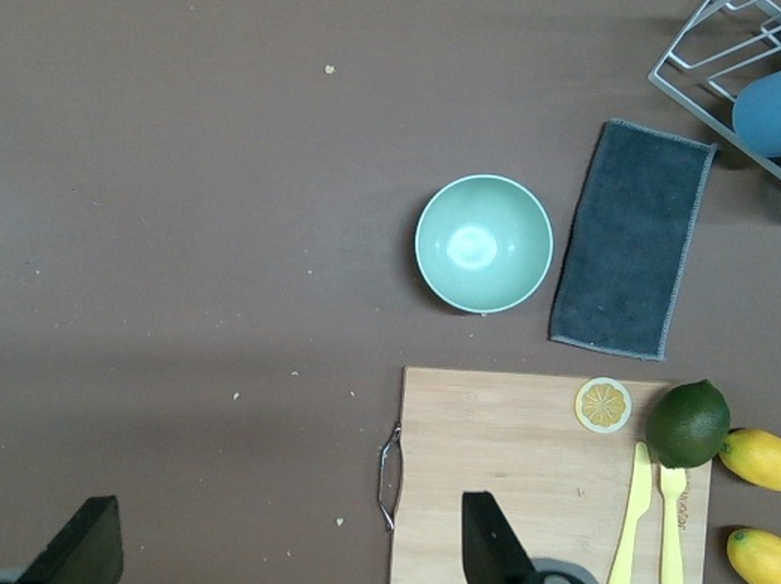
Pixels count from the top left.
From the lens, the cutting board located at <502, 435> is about 60.2 cm away.
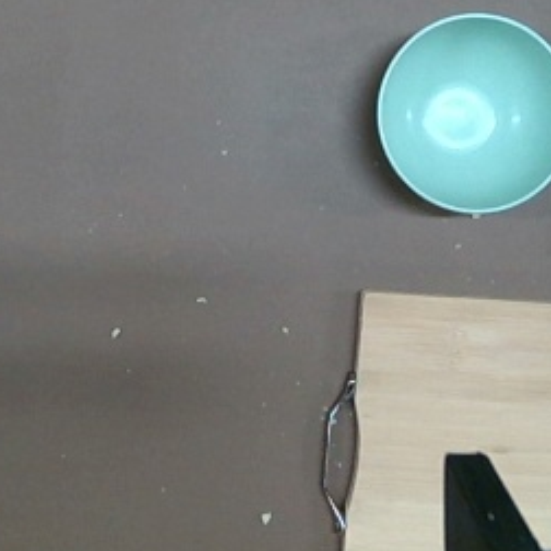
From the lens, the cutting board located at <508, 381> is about 60.3 cm away.
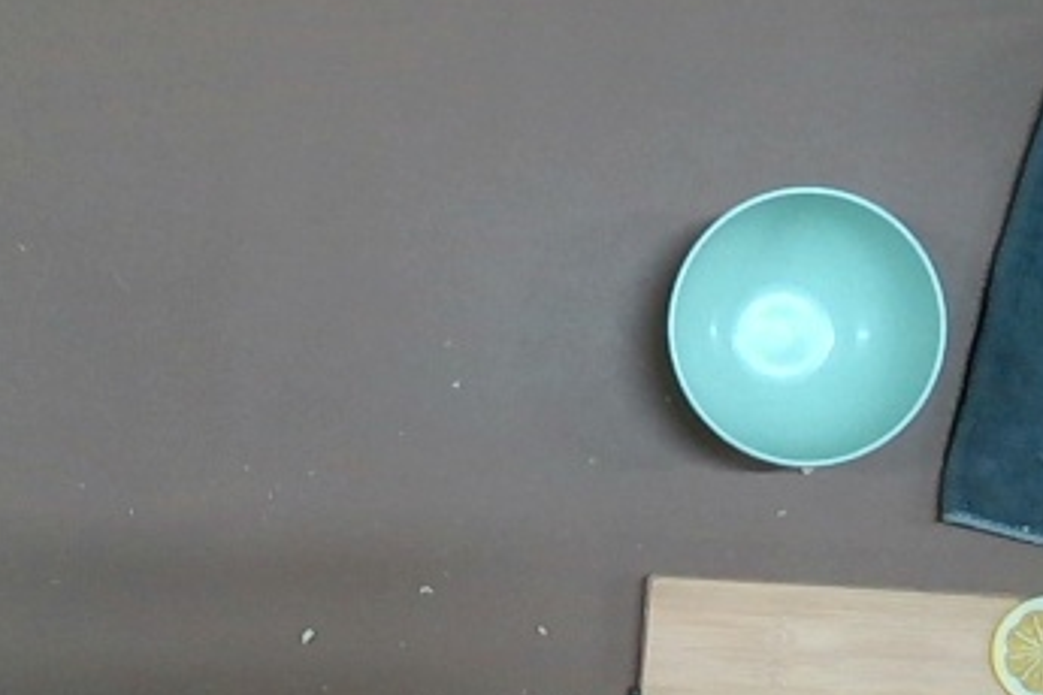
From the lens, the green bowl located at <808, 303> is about 59.4 cm away.
